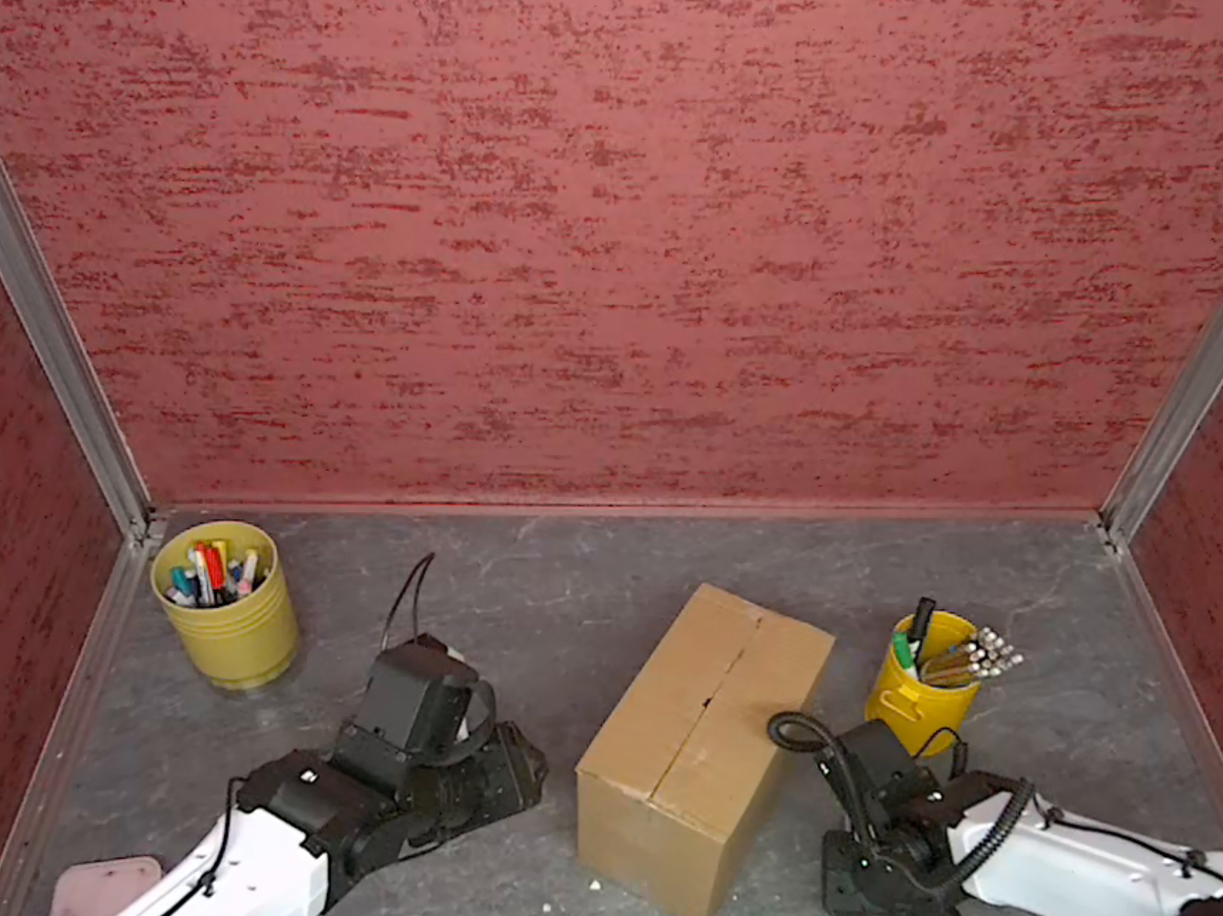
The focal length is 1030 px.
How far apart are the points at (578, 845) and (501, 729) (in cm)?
22.6
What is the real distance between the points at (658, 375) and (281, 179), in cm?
41.7
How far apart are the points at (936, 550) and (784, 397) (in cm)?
26.5
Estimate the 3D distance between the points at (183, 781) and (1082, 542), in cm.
102.4
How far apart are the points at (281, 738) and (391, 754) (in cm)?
46.4
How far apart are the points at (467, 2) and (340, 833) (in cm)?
65.8
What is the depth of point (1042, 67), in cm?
86.2
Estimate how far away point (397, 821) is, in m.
0.61
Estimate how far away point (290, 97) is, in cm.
87.8
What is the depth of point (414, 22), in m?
0.83
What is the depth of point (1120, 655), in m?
1.11
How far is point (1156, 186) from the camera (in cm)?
95.2
